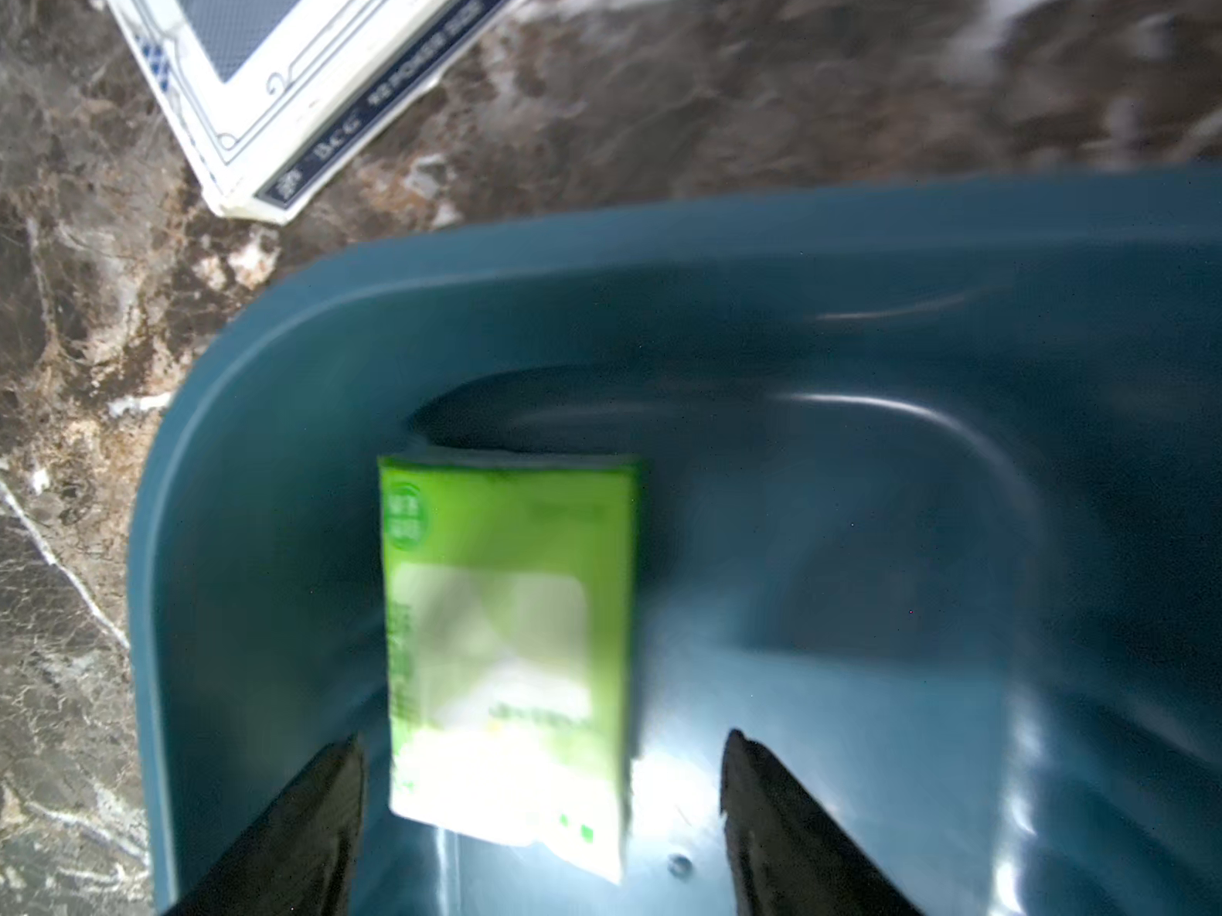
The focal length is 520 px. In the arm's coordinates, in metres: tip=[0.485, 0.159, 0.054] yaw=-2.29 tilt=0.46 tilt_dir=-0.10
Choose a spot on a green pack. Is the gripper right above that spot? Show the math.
Green pack: at (509, 534)
Going straight down, the gripper lands at: (543, 752)
Gap right in the picture ≈ -0.007 m
Gap up in the picture ≈ 0.038 m
Picture right, in the arm's axes = (cos(yaw), sin(yaw)) = (cos(-2.29), sin(-2.29)) = (-0.659, -0.752)
Picture up, in the arm's axes = (-sin(yaw), cos(yaw)) = (0.752, -0.659)
Move = gap right × picture right + gap up × picture up = -0.007 × (-0.659, -0.752) + 0.038 × (0.752, -0.659) = (0.033, -0.020) m
New position = tip + move = (0.485, 0.159) + (0.033, -0.020) = (0.518, 0.139) m
Distance to move = √(0.033² + (-0.020)²) = 0.039 m
Lined up (within 0.02 m)? 0.039 ≥ 0.02, so no
